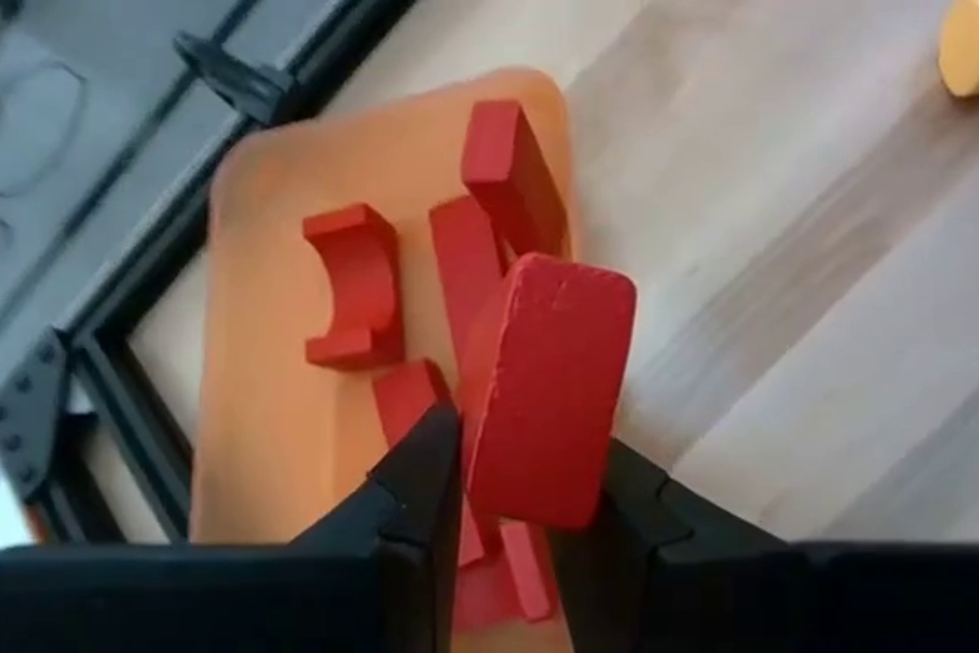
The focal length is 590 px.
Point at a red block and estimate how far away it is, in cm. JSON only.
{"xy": [542, 365], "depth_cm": 6.9}
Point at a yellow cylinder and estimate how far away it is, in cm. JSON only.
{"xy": [967, 42], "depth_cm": 17.8}
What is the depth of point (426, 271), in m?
0.23
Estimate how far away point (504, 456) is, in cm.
6.9
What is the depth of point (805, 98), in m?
0.21
